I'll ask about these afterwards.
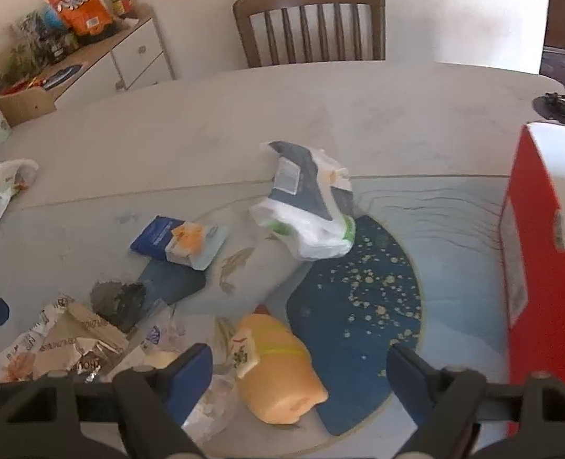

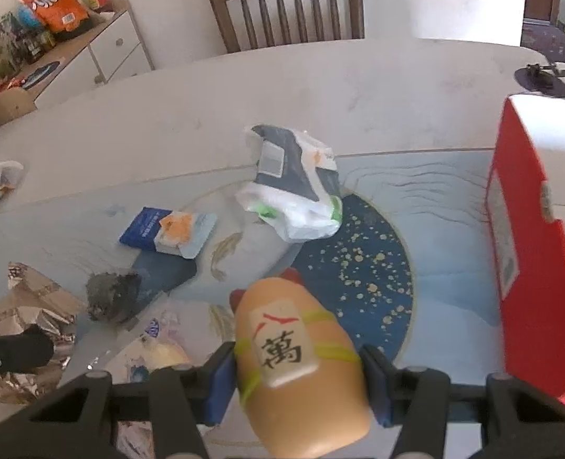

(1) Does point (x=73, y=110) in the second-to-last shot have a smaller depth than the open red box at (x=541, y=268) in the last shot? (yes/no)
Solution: no
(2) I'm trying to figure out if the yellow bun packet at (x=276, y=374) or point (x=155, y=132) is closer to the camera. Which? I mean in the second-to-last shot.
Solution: the yellow bun packet at (x=276, y=374)
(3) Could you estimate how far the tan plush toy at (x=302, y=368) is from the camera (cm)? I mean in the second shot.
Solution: approx. 10.9 cm
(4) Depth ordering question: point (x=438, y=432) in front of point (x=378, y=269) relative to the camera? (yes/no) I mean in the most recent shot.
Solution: yes
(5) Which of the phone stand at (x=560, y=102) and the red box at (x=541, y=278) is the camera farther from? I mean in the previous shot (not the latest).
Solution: the phone stand
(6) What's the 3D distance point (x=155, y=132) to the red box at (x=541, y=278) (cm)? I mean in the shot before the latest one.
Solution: approx. 50.6 cm
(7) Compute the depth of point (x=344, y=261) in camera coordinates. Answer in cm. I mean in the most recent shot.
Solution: approx. 30.6 cm
